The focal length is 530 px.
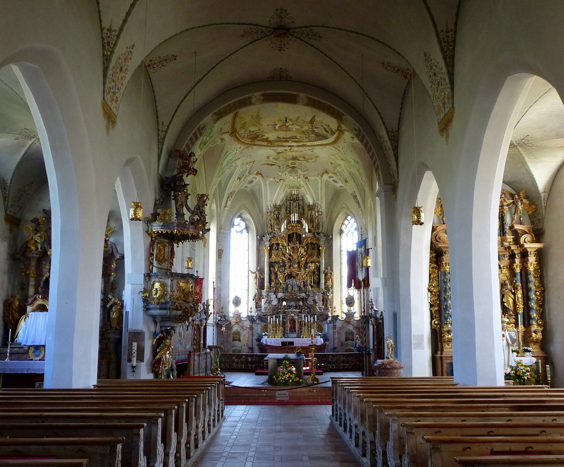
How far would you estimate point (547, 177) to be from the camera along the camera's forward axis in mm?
14562

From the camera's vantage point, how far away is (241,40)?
12.5 metres

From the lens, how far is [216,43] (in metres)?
12.3

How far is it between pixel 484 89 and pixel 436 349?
325 inches

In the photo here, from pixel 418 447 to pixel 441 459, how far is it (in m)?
0.66

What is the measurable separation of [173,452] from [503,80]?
6.70 meters

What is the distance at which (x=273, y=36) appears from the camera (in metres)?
12.5

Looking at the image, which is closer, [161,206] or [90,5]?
[90,5]

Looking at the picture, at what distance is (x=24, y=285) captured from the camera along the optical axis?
1364cm

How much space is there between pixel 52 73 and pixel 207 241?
1475 cm

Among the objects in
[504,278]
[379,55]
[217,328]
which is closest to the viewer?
[379,55]

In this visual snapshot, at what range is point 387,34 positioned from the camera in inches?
425

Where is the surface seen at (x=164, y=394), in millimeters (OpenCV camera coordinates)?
(-1488, 2034, 6727)

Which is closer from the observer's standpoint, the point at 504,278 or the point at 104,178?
the point at 104,178

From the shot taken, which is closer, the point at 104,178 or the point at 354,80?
the point at 104,178

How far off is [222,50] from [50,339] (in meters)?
7.69

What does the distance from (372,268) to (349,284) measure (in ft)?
15.1

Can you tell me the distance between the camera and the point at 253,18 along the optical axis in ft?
38.0

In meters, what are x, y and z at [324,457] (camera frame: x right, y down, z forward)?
(0.54, 2.83, 6.71)

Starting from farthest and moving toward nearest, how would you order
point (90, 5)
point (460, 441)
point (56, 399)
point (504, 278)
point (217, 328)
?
point (217, 328)
point (504, 278)
point (90, 5)
point (56, 399)
point (460, 441)

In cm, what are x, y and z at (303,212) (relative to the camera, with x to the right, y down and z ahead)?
(108, -105, 2680)

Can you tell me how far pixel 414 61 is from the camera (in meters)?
10.5

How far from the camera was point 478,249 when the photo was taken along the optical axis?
359 inches
